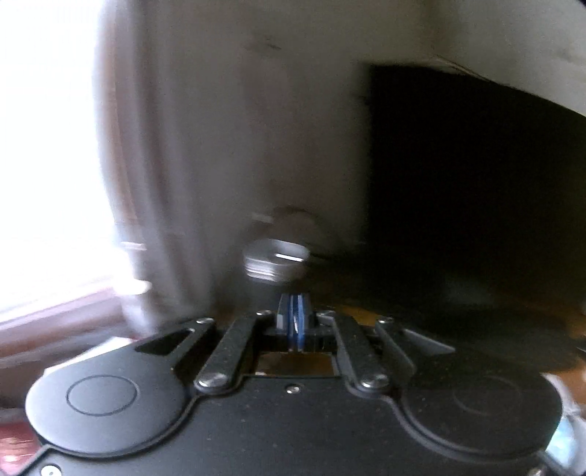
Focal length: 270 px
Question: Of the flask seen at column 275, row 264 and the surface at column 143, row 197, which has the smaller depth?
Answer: The flask seen at column 275, row 264

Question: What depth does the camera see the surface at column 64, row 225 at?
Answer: About 32.6 cm

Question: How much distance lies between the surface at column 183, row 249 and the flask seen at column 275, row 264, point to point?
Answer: About 22.1 cm

